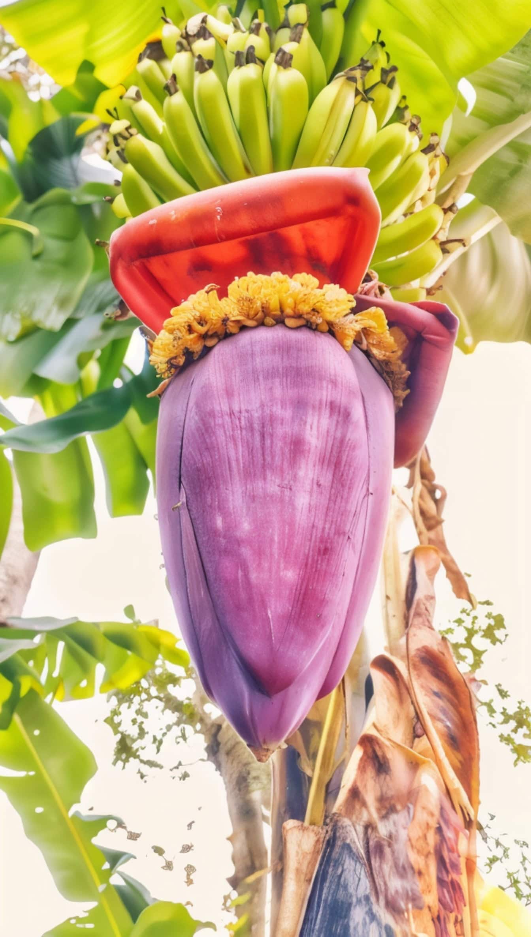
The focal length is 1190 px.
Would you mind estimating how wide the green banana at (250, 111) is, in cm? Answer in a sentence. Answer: Width-wise, the green banana at (250, 111) comes in at 2.6 centimetres.
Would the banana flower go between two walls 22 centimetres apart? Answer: yes
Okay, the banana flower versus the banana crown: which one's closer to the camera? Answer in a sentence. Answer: From the camera's viewpoint, the closer of the banana flower and the banana crown is the banana flower.
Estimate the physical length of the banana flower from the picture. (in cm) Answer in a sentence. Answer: The span of the banana flower along its longest direction is 37.8 centimetres.
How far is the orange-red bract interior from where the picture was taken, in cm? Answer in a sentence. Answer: Looking through the camera, the orange-red bract interior is about 84.2 centimetres away.
